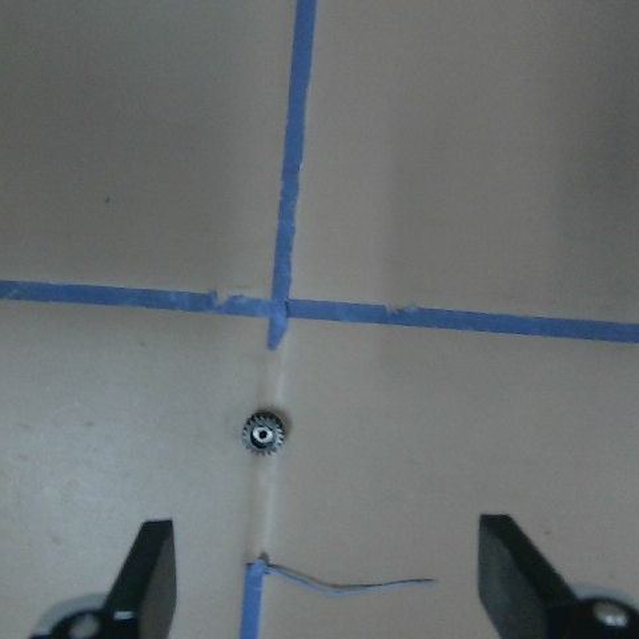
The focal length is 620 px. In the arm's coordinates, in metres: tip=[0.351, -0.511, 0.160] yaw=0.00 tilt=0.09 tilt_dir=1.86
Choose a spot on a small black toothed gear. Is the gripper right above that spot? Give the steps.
Small black toothed gear: at (265, 433)
Where the gripper would land: (310, 420)
Gap right in the image ~ -0.024 m
Gap up in the image ~ -0.006 m
Image right, in the arm's axes = (cos(yaw), sin(yaw)) = (cos(0.00), sin(0.00)) = (1.000, 0.000)
Image up, in the arm's axes = (-sin(yaw), cos(yaw)) = (0.000, 1.000)
Move = gap right * image right + gap up * image up = -0.024 * (1.000, 0.000) + (-0.006) * (0.000, 1.000) = (-0.024, -0.006) m
Target = tip + move = (0.351, -0.511) + (-0.024, -0.006) = (0.327, -0.517) m
Distance to move = sqrt((-0.024)**2 + (-0.006)**2) = 0.025 m
Lined up (within 0.02 m)? 0.025 >= 0.02, so no
